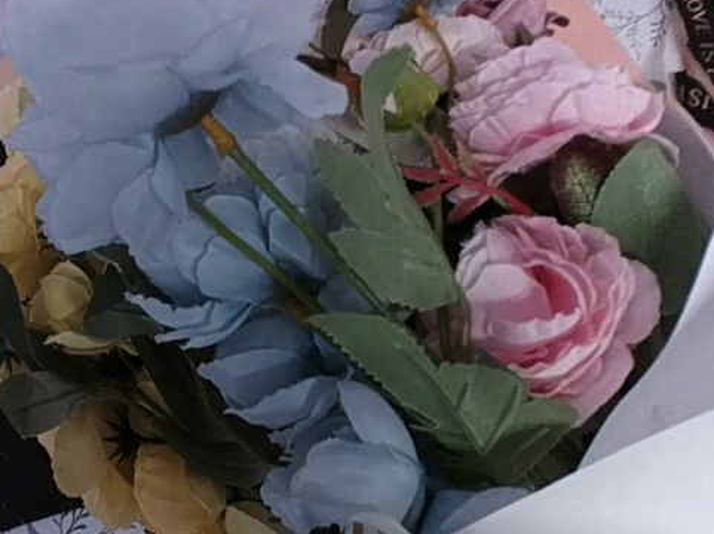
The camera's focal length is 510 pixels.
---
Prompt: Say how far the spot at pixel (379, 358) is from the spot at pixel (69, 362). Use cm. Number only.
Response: 12.1

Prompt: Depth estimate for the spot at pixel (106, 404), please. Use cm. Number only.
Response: 16.6

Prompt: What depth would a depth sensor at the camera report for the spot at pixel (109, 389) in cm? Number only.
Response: 16.4

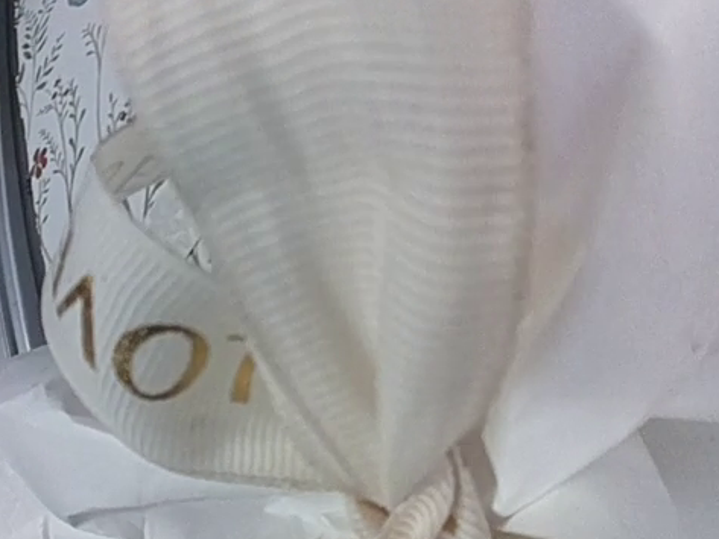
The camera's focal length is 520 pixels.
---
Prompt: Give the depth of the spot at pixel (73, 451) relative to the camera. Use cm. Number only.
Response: 7.4

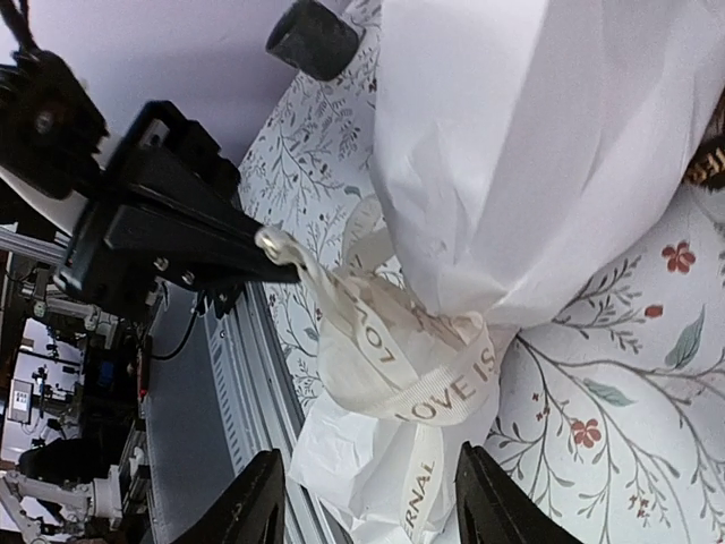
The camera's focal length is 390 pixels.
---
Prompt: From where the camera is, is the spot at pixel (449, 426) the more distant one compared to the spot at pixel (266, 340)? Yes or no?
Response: No

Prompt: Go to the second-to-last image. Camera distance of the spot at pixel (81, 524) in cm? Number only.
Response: 7.2

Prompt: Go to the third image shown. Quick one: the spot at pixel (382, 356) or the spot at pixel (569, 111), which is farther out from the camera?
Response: spot at pixel (382, 356)

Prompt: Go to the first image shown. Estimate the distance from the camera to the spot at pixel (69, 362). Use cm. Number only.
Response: 15.9

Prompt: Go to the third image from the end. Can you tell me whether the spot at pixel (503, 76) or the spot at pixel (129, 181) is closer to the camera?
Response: spot at pixel (129, 181)

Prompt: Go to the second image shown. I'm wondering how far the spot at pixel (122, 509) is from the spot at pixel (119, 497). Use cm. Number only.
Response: 0.2

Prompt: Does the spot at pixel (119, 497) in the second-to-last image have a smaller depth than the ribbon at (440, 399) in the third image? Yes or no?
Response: Yes

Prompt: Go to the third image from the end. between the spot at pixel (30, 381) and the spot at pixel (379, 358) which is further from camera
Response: spot at pixel (30, 381)

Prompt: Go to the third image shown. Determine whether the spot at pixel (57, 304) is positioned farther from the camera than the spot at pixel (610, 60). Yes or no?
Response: Yes

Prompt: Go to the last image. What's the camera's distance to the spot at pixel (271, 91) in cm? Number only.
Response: 60.8

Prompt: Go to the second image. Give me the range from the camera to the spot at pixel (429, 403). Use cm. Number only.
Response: 7.1

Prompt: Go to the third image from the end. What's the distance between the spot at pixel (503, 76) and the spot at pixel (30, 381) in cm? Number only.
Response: 18.5

